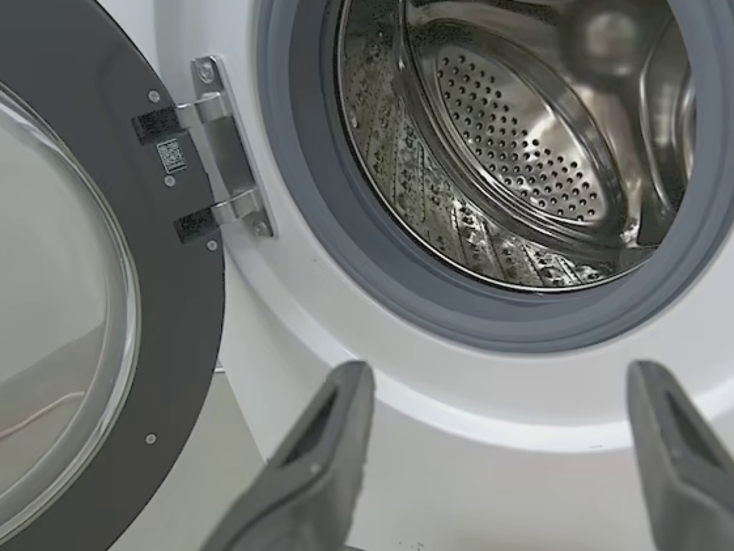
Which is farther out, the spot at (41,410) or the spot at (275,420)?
the spot at (275,420)
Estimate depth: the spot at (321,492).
0.086 m
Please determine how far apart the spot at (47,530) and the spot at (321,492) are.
0.459 m
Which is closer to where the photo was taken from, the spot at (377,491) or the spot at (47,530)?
the spot at (47,530)
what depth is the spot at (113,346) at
0.486 m
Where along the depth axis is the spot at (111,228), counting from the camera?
0.479 m
